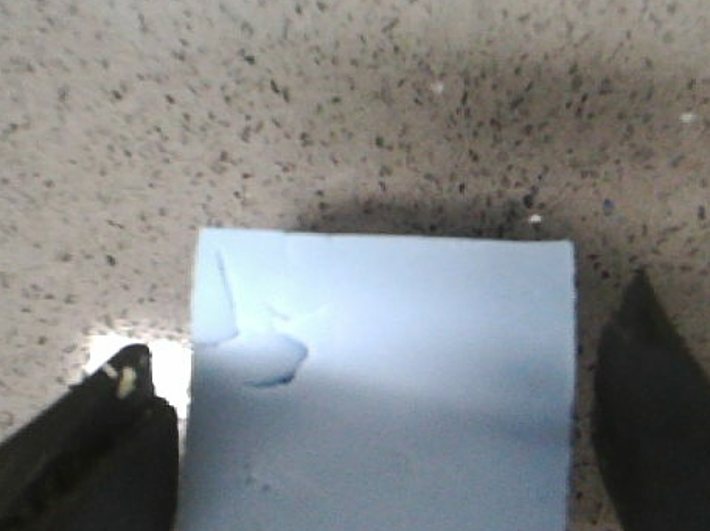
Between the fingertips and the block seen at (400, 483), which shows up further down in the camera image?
the block seen at (400, 483)

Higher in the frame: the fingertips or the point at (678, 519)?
the fingertips

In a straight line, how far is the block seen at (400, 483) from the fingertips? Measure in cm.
1.3

